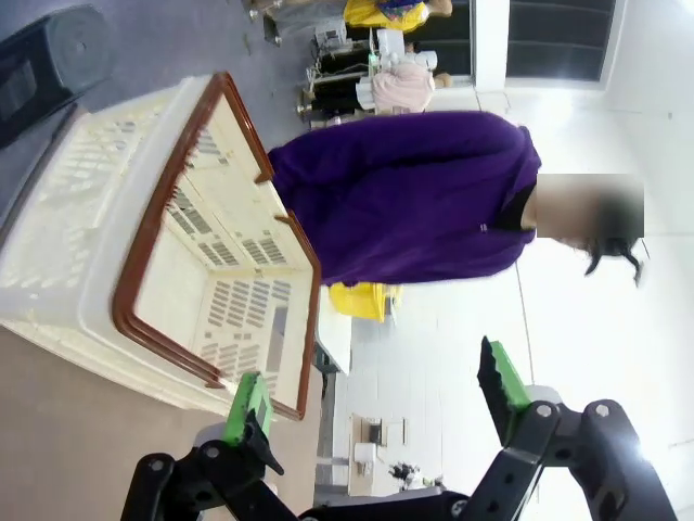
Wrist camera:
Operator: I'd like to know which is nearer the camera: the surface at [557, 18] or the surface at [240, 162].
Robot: The surface at [240, 162]
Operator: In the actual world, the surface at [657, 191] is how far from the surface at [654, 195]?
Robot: Around 0.12 metres
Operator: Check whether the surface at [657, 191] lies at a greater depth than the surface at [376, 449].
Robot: Yes
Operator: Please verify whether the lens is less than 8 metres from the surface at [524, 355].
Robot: Yes
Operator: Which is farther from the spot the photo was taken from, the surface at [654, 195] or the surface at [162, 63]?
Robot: The surface at [654, 195]
